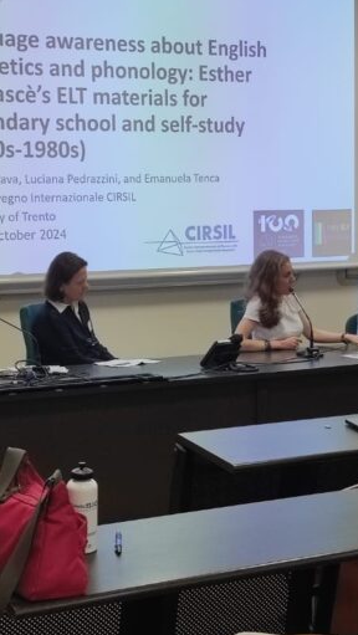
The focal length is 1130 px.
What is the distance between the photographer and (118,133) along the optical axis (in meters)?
6.46

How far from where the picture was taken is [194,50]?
663 centimetres

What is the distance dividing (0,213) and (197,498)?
271 centimetres

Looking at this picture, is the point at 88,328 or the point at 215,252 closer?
the point at 88,328

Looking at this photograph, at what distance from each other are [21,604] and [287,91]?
533cm

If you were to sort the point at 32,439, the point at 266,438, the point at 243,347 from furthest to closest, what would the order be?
the point at 243,347 > the point at 32,439 > the point at 266,438

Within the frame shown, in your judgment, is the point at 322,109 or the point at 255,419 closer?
the point at 255,419

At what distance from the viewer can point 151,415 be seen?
188 inches

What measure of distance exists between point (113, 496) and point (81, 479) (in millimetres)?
2483

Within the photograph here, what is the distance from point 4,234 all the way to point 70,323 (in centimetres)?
120

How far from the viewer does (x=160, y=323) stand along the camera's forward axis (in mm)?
6747

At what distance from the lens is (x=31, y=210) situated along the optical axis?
246 inches

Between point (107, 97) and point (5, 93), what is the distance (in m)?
0.60

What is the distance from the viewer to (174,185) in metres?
6.64

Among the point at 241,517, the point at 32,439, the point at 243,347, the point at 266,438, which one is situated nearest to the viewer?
the point at 241,517

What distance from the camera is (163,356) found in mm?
6773

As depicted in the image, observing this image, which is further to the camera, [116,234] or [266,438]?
[116,234]

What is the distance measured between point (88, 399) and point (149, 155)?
2.31 m

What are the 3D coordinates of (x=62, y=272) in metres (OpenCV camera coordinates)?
(-0.52, -0.20, 5.12)

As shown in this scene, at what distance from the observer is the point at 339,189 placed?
23.4 feet

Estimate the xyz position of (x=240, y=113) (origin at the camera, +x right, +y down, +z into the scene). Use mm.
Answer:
(370, -1223, 6793)

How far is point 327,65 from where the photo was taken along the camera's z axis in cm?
701

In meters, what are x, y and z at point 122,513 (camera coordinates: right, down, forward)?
(-0.24, 0.84, 4.80)
